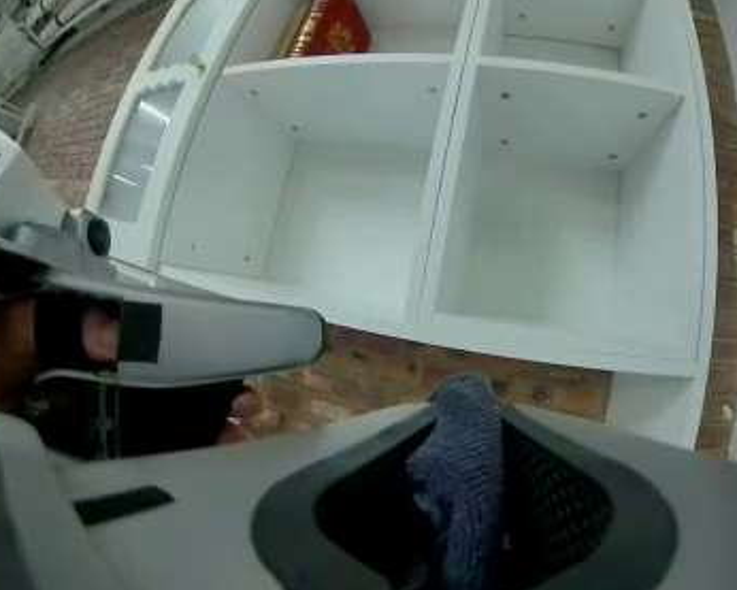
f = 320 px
the depth at point x=625, y=30? -> approx. 35.4 cm
Looking at this photo, what's the depth of point x=588, y=246? -> approx. 44.7 cm
I want to know how far point x=231, y=390 is from the camera. -> approx. 15.2 cm
Guess how far point x=284, y=47 is from the lens. -> approx. 51.9 cm
In terms of depth, which comes first from the camera: point x=444, y=235 or point x=346, y=116? -> point x=444, y=235
what depth is point x=725, y=361 at -> approx. 37.4 cm
